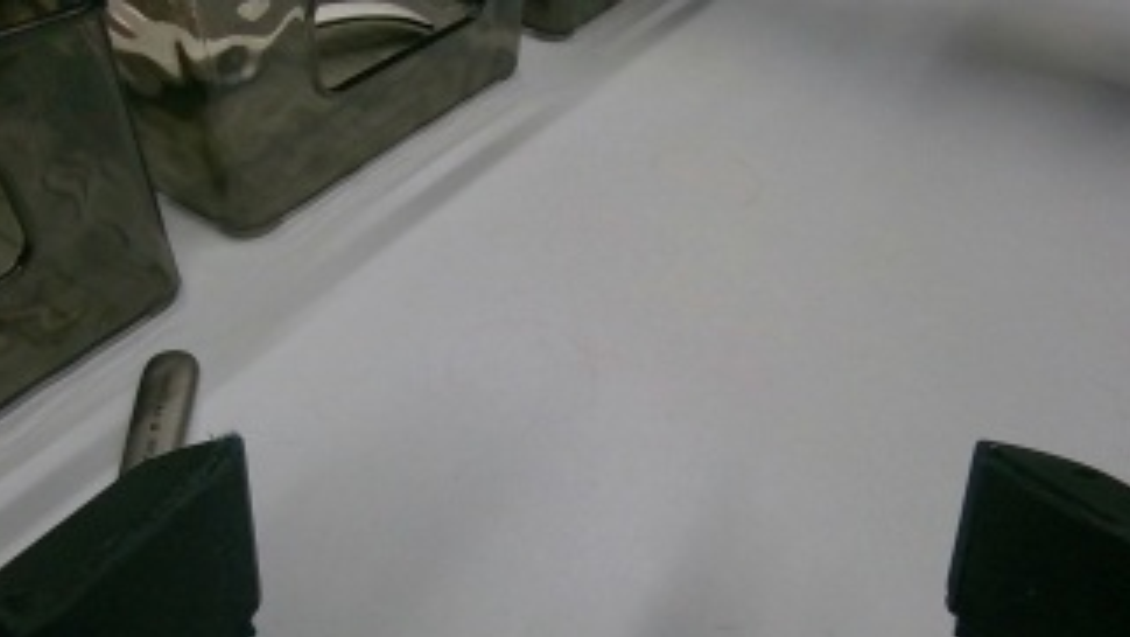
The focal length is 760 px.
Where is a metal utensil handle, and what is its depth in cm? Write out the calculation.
Pixel: (159, 407)
Opposite edges: (133, 406), (190, 420)
Apparent size = sqrt((190 - 133)**2 + (420 - 406)**2) = 59 px
Physical size ~ 1.5 cm
Distance from the camera = focal length * physical size / apparent size = 760 * 1.5 / 59 = 19.3 cm
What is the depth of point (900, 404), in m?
0.21
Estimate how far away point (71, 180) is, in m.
0.16
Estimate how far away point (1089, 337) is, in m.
0.24
